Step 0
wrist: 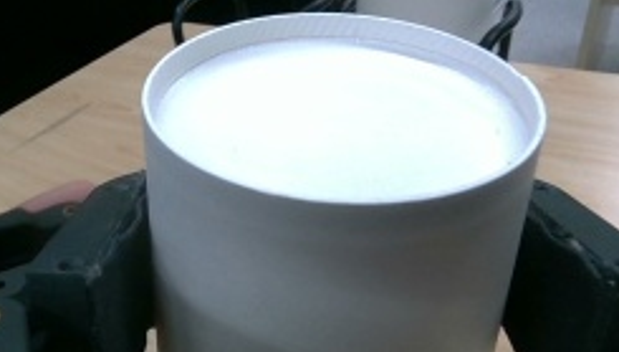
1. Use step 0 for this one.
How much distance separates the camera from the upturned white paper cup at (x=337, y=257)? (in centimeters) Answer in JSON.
{"value_cm": 6.1}
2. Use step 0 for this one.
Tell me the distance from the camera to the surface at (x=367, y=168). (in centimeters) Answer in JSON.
{"value_cm": 7.0}
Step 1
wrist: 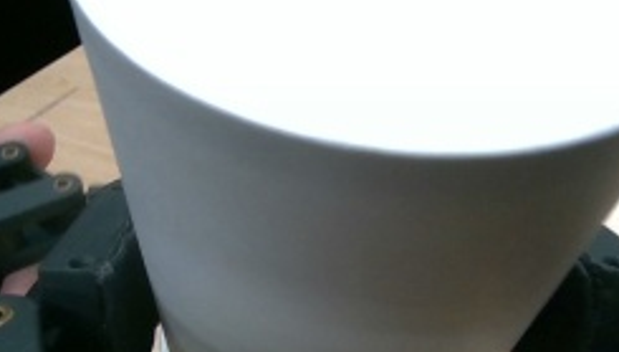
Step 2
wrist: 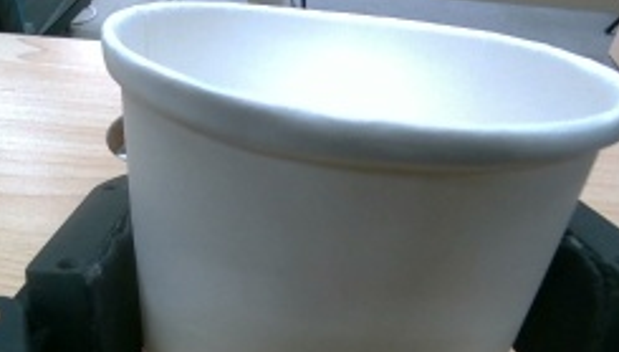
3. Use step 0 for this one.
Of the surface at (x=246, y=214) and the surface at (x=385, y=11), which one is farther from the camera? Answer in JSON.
{"value": "surface at (x=385, y=11)"}
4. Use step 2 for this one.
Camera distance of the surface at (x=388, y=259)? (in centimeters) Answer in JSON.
{"value_cm": 5.1}
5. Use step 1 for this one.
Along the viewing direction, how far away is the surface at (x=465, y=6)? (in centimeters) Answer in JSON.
{"value_cm": 5.0}
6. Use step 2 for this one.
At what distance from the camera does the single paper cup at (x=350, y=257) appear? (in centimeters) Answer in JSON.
{"value_cm": 5.0}
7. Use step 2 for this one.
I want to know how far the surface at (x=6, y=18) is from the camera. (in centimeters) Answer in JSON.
{"value_cm": 131.2}
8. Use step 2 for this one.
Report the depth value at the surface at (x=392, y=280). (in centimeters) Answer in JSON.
{"value_cm": 5.2}
